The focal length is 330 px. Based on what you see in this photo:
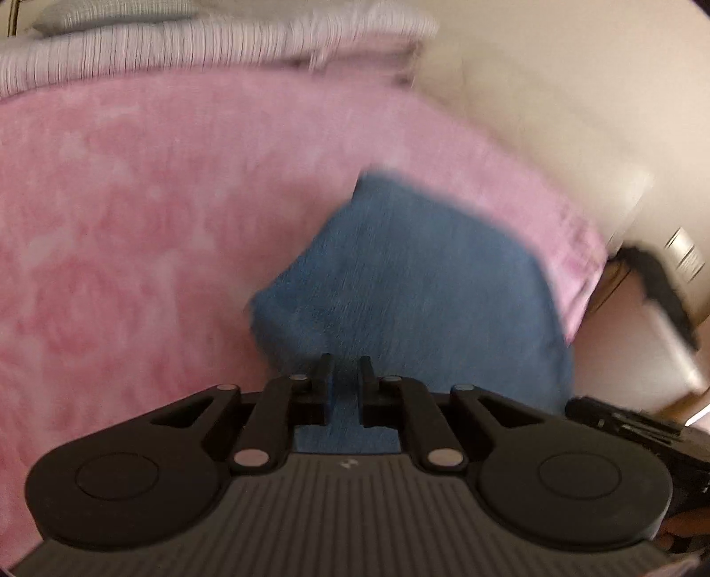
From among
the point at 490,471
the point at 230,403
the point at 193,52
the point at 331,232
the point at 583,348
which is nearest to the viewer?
the point at 490,471

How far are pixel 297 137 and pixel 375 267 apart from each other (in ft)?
1.166

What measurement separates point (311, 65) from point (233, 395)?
894 mm

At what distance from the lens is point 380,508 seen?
4.7 cm

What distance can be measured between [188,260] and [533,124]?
990mm

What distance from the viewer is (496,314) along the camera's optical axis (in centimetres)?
24.2

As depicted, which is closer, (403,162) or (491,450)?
(491,450)

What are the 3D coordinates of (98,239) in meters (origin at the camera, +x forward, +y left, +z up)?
(0.221, 0.216, 0.038)

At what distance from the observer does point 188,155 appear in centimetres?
35.1

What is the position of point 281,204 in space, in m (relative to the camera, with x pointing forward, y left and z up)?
(0.337, 0.073, 0.083)

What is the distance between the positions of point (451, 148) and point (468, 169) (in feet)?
0.343

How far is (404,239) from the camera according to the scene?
0.236 metres

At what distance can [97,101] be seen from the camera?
371 mm

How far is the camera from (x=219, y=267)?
0.815 ft

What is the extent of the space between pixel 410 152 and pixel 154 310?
0.540 metres

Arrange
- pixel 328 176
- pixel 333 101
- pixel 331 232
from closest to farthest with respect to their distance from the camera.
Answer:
pixel 331 232, pixel 328 176, pixel 333 101

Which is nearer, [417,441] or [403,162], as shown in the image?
[417,441]

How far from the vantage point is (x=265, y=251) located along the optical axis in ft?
0.913

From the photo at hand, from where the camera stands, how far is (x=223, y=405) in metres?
0.081

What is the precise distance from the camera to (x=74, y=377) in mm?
144

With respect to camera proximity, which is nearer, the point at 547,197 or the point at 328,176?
the point at 328,176

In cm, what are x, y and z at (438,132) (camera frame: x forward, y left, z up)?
(76.5, -22.4, 38.6)

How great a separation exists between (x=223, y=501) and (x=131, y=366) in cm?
16.5
